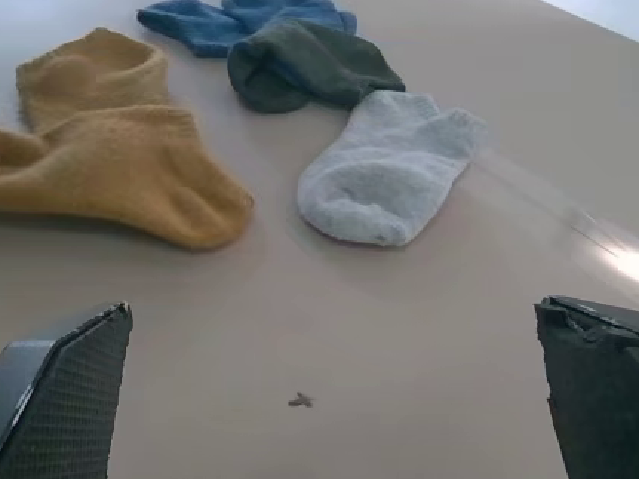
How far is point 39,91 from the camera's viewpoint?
0.34 meters

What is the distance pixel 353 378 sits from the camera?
0.747ft

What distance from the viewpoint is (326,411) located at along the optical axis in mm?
213

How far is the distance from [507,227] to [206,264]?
168mm

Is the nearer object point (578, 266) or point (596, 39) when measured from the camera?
point (578, 266)

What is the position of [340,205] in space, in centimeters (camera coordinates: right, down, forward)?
(1.0, -1.7, 29.7)

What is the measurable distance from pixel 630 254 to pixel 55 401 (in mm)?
329

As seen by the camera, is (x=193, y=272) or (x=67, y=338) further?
(x=193, y=272)

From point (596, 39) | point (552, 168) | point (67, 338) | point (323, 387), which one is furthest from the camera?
point (596, 39)

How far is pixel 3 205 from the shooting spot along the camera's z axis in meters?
0.25

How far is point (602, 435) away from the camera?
3.13 inches

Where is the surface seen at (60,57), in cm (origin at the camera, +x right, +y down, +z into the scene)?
(-16.1, -11.3, 35.2)

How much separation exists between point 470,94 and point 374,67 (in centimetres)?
8.0

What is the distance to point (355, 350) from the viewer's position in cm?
23.9

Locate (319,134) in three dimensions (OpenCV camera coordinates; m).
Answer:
(0.000, -0.066, 0.372)

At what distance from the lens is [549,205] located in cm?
35.2

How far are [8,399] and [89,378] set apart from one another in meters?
0.02

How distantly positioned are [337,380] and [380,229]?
0.293 feet

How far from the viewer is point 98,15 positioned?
1.493 feet

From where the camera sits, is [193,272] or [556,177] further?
[556,177]

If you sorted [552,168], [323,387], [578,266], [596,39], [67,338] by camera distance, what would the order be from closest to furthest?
[67,338]
[323,387]
[578,266]
[552,168]
[596,39]

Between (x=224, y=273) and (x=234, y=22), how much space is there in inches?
10.76

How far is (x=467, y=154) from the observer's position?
36.0cm
